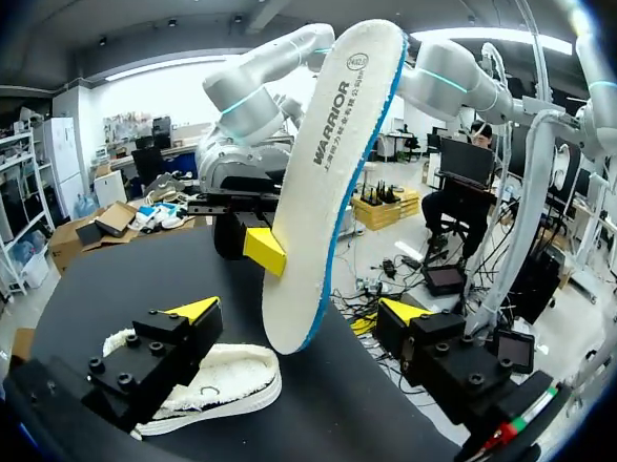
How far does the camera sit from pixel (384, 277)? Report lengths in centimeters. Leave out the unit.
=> 155.6
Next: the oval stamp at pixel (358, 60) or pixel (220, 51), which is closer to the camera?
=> oval stamp at pixel (358, 60)
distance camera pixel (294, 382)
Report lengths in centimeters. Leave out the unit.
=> 23.0
